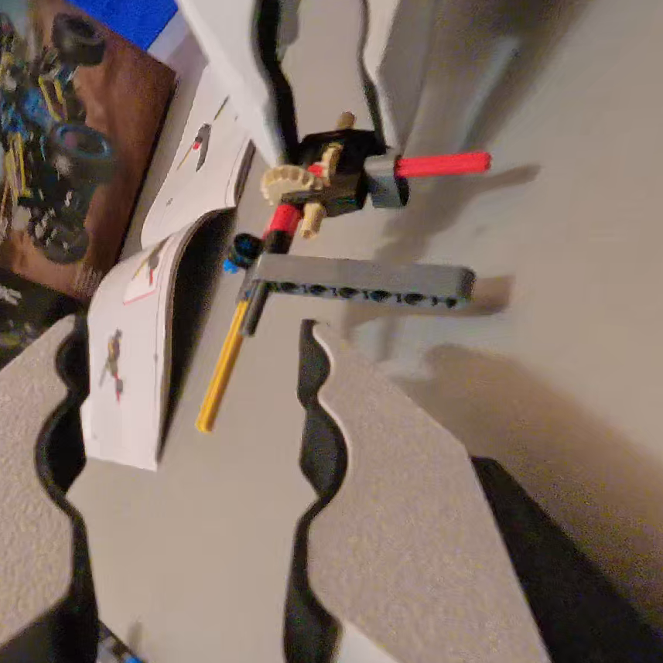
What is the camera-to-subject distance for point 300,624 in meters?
0.074

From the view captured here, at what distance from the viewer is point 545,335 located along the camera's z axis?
0.148 metres

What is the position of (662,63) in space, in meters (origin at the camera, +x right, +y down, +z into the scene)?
(0.066, -0.055, 0.157)

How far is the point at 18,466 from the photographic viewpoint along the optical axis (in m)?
0.081

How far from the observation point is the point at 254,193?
289mm

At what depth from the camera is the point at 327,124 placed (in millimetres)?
260

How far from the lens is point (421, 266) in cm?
15.6

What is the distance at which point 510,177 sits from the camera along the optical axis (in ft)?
0.574

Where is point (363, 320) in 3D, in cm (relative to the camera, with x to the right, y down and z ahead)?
(0.7, -0.2, 19.5)

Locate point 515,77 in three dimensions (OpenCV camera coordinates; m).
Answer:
(0.045, -0.066, 0.189)

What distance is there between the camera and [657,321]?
133mm

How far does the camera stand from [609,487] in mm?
125
